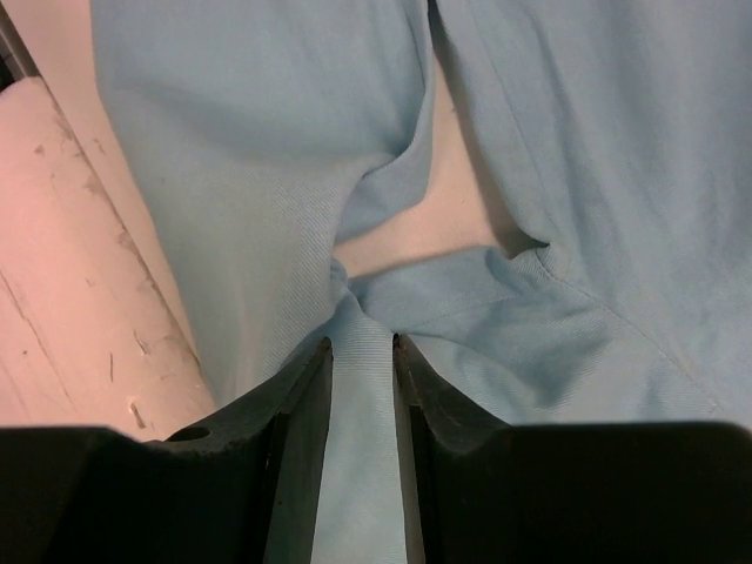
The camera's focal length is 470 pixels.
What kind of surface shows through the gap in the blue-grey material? A plain, pale pinkish or beige surface shows through the gap.
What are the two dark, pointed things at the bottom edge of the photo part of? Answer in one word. Gripper
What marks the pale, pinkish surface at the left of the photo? It has scattered dark scuffs, scratches and small chips.
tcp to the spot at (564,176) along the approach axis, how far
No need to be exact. Close to 0.12 m.
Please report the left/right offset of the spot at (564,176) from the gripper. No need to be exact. Best guess: 0.10 m right.
